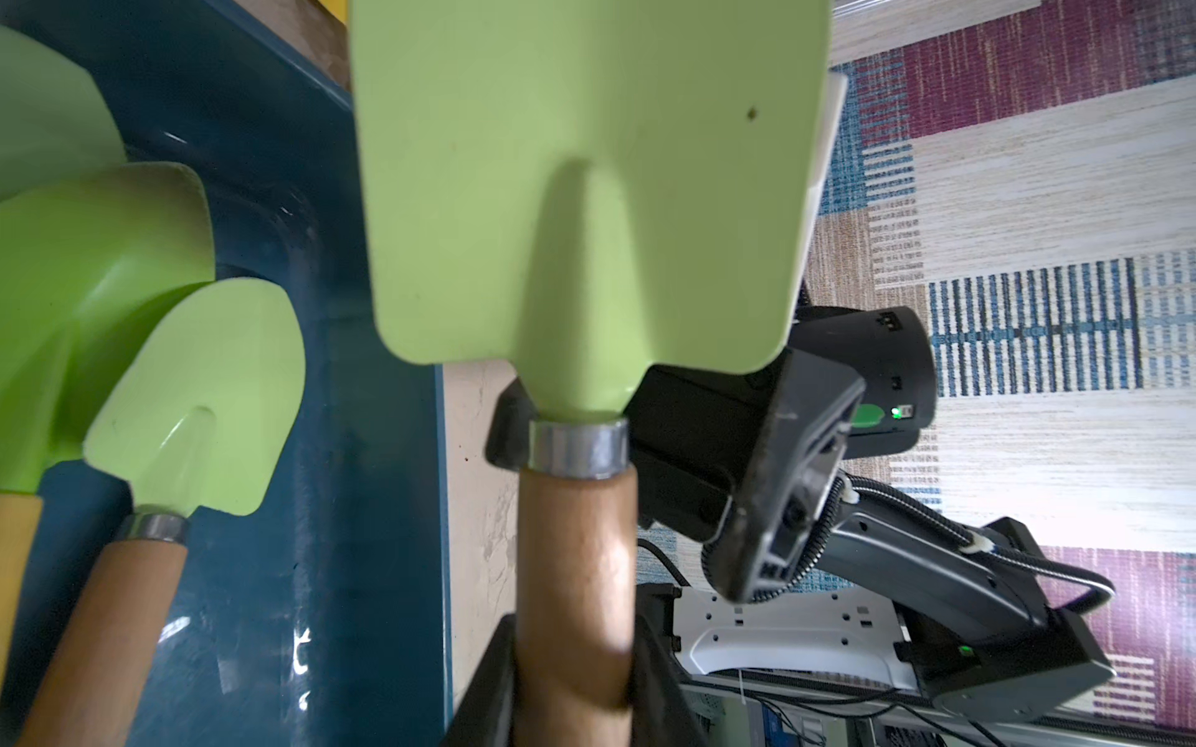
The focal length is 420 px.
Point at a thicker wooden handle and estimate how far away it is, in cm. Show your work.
Location: (575, 592)
Edge pixels: (516, 606), (634, 608)
Span in the image = sqrt((634 - 516)**2 + (608 - 606)**2) = 118 px
Physical span ~ 2.0 cm
Distance = focal length * physical span / span in the image = 420 * 2.0 / 118 = 7.1 cm
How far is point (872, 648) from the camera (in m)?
0.340
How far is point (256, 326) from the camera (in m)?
0.183
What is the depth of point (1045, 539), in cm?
54.0
